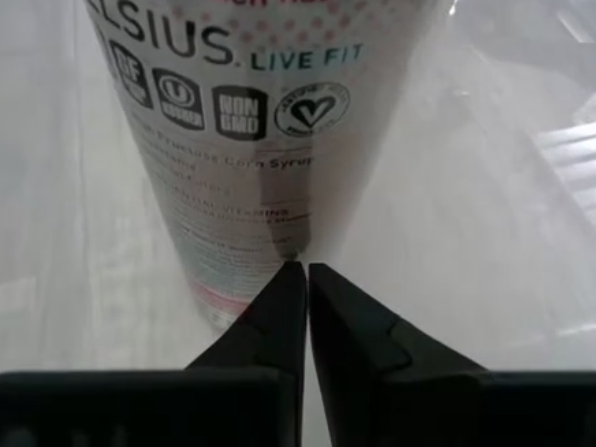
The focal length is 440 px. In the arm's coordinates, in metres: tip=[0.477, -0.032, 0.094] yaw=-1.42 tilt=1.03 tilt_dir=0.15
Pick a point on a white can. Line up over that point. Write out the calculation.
White can: pixel (257, 43)
Going straight down, the gripper lands at: (304, 281)
Error right in the picture ≈ -0.011 m
Error up in the picture ≈ 0.000 m
Picture right, in the arm's axes = (cos(yaw), sin(yaw)) = (cos(-1.42), sin(-1.42)) = (0.150, -0.989)
Picture up, in the arm's axes = (-sin(yaw), cos(yaw)) = (0.989, 0.150)
Move = error right × picture right + error up × picture up = -0.011 × (0.150, -0.989) + 0.000 × (0.989, 0.150) = (-0.002, 0.011) m
Target = tip + move = (0.477, -0.032) + (-0.002, 0.011) = (0.475, -0.021) m
Distance to move = √((-0.002)² + 0.011²) = 0.011 m
Lined up before moving (within 0.02 m)? 0.011 < 0.02, so yes
